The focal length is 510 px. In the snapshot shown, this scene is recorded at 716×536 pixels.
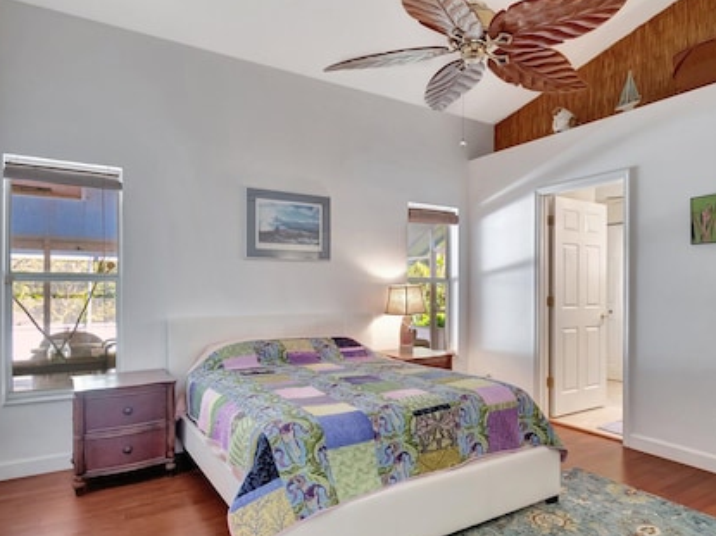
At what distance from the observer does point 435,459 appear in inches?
88.6

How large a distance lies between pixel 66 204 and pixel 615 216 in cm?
571

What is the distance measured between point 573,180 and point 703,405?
1.96 meters

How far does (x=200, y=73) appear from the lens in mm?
3954

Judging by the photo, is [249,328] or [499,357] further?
[499,357]

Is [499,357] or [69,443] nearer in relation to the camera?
[69,443]

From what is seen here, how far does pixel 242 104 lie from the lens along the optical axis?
13.4ft

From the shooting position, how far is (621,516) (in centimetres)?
241

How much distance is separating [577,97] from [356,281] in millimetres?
2538

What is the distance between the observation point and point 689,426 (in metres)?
3.10

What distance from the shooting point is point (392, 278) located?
4677 millimetres

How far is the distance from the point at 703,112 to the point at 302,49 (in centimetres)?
286

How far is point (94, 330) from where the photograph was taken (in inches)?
147

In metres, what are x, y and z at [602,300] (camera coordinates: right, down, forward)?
(2.39, 0.32, 4.65)

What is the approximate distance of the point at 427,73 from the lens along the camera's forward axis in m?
4.33

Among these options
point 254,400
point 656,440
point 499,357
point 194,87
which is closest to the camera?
point 254,400

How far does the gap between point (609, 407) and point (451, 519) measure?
3.13 m

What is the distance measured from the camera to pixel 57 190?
3.65 metres

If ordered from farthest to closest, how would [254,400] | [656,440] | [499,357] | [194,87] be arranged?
[499,357] > [194,87] > [656,440] > [254,400]

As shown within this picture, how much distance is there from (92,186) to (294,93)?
5.38 ft

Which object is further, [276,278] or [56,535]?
[276,278]

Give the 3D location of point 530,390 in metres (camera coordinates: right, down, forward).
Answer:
(1.55, 1.10, 4.33)

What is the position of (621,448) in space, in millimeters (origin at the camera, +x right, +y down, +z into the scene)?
(1941, 1332, 3447)
